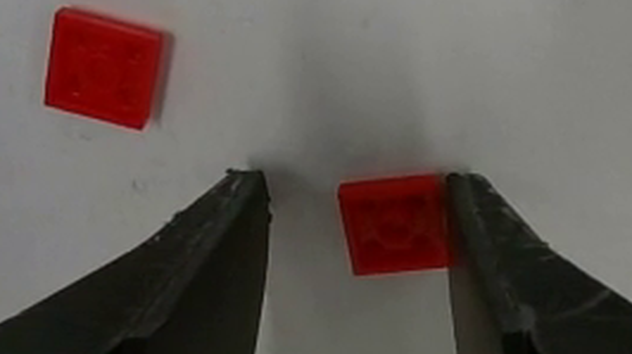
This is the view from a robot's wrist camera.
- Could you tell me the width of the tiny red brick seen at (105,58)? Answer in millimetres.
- 17 mm
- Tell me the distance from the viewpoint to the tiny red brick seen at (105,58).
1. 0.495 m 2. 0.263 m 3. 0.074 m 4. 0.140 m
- 4
